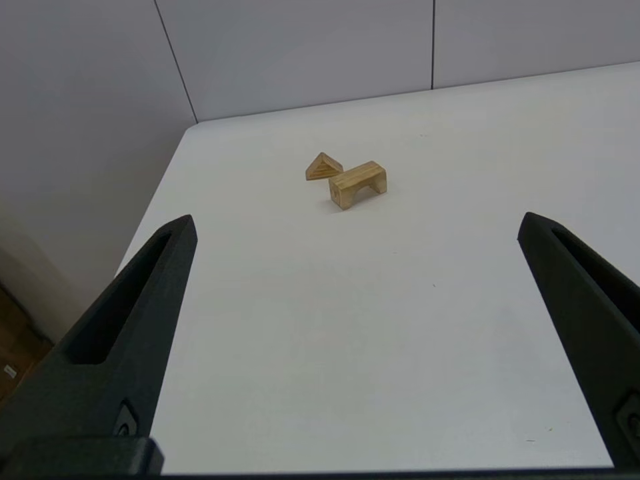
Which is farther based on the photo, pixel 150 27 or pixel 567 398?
pixel 150 27

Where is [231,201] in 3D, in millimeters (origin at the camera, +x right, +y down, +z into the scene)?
(-109, -47, 536)

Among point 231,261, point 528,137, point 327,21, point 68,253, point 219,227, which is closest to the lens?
point 231,261

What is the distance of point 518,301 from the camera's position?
0.355 meters

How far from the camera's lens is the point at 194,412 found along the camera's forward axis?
1.061 ft

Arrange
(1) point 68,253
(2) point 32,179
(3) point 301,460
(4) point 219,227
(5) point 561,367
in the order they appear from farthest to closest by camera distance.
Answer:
(1) point 68,253 → (2) point 32,179 → (4) point 219,227 → (5) point 561,367 → (3) point 301,460

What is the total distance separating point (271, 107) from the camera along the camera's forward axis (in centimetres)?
72.5

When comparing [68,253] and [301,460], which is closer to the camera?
[301,460]

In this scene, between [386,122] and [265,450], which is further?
[386,122]

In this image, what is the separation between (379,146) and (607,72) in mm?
408

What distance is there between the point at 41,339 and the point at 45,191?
0.602m

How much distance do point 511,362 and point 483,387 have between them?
32mm

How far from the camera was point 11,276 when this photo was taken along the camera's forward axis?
1057mm

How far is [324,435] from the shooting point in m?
0.295

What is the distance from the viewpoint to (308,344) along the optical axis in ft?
1.165

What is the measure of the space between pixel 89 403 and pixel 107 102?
75.9cm

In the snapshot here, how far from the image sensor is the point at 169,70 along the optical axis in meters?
0.682

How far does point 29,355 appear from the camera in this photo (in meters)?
1.165

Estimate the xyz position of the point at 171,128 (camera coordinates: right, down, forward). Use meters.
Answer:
(-0.253, -0.191, 0.744)

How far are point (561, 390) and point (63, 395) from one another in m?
0.317

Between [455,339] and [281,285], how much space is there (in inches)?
6.52

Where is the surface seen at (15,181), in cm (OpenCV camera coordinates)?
(-56.4, -10.9, 80.7)

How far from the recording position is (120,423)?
2.95 inches
